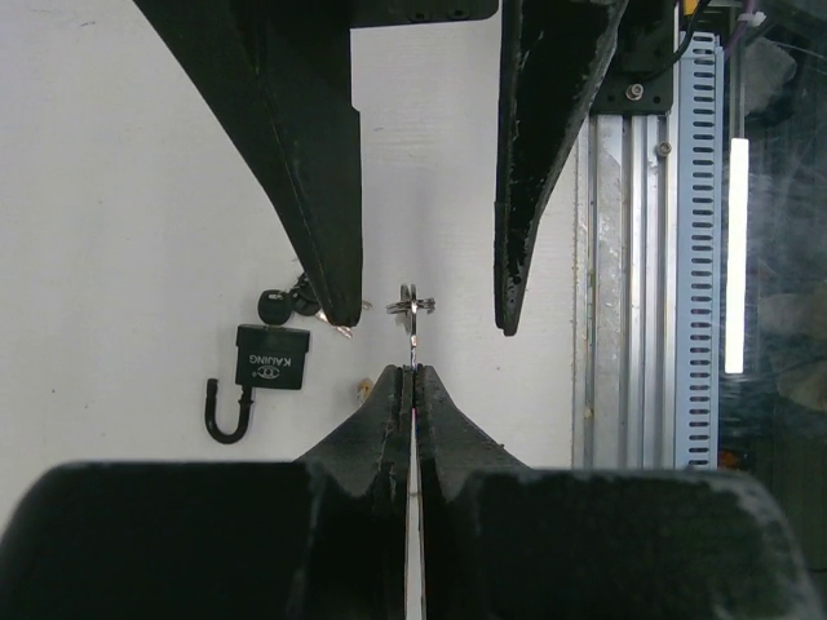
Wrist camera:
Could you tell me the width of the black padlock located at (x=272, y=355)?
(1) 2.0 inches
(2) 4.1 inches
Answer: 1
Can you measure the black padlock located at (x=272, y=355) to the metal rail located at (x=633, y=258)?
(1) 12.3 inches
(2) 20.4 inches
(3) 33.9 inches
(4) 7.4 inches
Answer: 1
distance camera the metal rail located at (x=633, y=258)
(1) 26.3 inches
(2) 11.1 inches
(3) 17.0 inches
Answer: 3
